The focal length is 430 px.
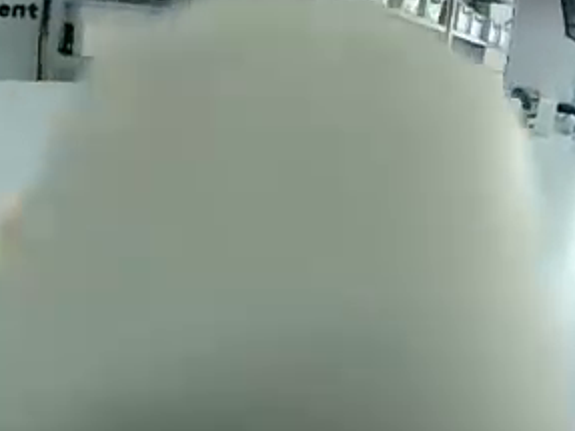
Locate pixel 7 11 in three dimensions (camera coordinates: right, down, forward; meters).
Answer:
(-1.509, -1.025, 1.701)

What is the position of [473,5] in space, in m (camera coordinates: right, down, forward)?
(2.152, -2.230, 3.982)

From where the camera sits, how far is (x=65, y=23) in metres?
1.761

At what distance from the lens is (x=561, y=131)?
126.1cm

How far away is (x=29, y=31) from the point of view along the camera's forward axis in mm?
1829

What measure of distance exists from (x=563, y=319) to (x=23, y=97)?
2.392 ft

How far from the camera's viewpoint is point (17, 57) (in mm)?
1852

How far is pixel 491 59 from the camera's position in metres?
4.025

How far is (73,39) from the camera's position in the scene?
1.733 m

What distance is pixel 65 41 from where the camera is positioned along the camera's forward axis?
174.7 cm

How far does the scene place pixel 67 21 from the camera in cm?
175.9

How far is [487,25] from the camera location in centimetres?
347.7

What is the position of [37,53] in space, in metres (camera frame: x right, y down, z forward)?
(-1.392, -0.844, 1.918)

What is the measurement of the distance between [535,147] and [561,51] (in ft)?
15.541
